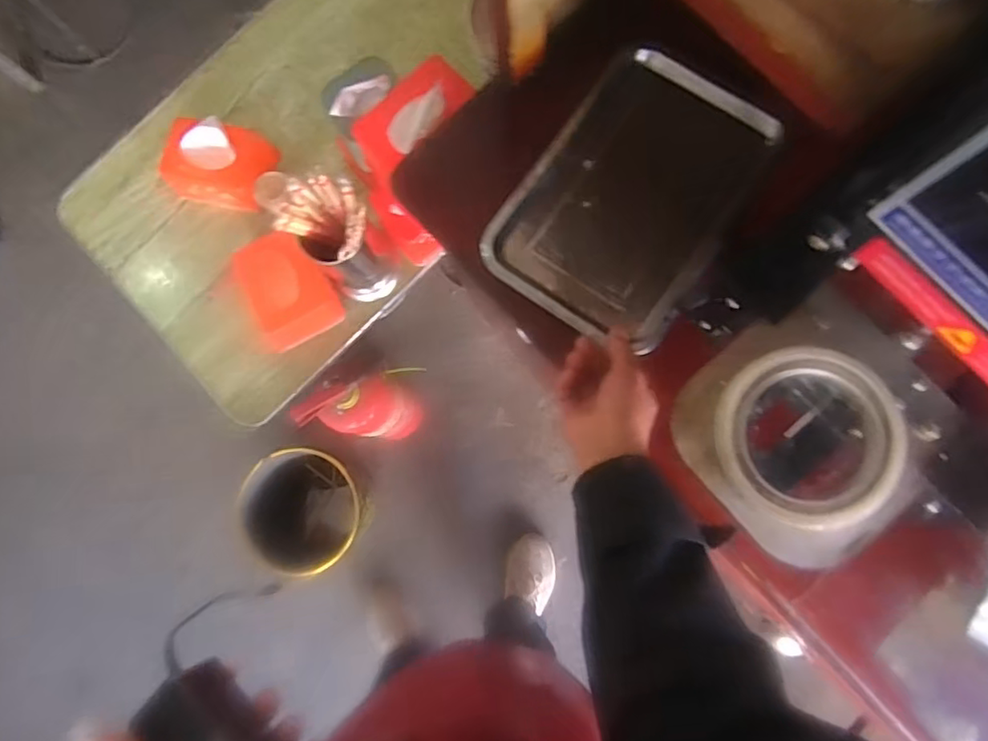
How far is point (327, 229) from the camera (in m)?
0.800
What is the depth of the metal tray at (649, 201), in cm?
61.2
